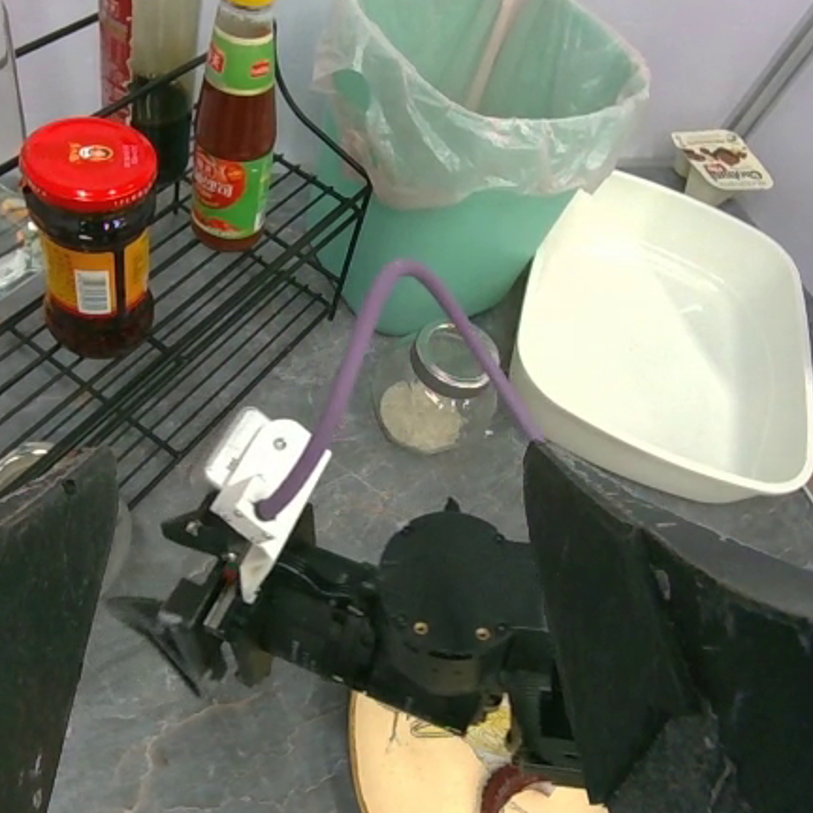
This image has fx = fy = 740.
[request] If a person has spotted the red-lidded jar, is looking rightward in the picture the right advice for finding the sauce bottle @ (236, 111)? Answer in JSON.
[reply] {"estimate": "yes"}
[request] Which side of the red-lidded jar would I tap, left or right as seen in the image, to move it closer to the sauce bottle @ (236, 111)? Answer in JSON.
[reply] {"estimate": "left"}
